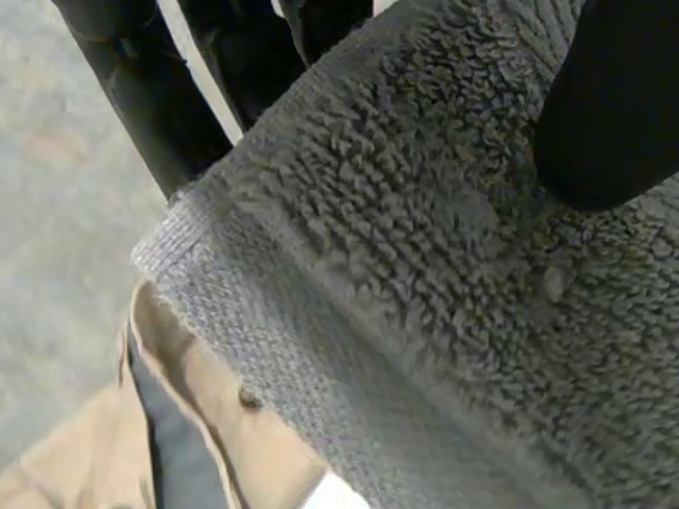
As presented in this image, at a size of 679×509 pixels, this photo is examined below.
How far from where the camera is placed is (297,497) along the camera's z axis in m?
0.281

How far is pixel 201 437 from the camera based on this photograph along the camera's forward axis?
0.300 meters

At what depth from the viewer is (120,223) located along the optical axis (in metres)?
0.586

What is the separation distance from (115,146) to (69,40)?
8.7cm

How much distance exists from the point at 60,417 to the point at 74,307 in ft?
0.325

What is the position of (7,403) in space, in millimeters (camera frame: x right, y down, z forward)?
(-274, 124, 587)

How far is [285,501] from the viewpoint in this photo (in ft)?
0.922

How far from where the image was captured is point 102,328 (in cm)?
60.0

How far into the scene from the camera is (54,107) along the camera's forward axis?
54.8cm

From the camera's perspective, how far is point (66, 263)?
57.8cm

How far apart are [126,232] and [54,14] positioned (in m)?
0.178

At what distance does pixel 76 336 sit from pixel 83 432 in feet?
0.731

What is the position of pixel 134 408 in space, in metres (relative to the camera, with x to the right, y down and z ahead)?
(-0.095, 0.072, 0.325)

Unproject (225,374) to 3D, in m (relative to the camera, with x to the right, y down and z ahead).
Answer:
(-0.052, 0.056, 0.322)

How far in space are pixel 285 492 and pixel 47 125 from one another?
1.284ft

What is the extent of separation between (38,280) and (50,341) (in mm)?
54

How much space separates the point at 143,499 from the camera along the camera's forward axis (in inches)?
11.57

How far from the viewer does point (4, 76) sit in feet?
1.741
